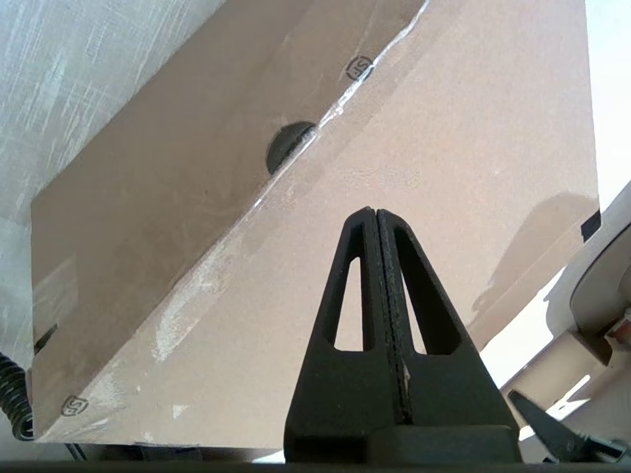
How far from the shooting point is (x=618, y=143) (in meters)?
0.603

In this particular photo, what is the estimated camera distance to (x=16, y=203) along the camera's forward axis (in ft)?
0.932

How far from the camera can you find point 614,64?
46.6 centimetres

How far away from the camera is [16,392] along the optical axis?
0.299 m

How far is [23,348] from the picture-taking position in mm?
353

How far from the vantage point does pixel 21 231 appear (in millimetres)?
296

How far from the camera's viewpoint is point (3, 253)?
30.0 cm
